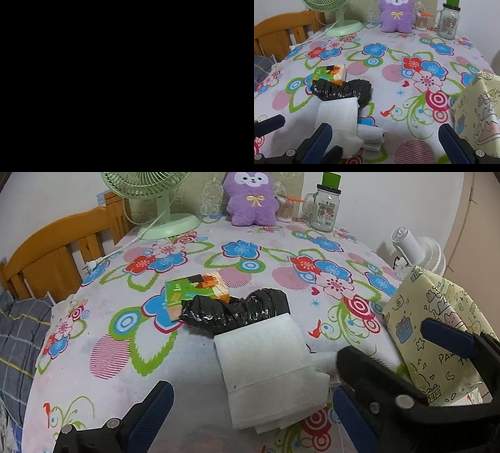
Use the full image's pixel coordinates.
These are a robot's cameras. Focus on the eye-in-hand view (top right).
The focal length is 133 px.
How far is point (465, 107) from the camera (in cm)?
16.1
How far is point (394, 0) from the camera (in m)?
0.436
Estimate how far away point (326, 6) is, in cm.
36.7
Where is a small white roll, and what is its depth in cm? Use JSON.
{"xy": [372, 134], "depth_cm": 16.9}
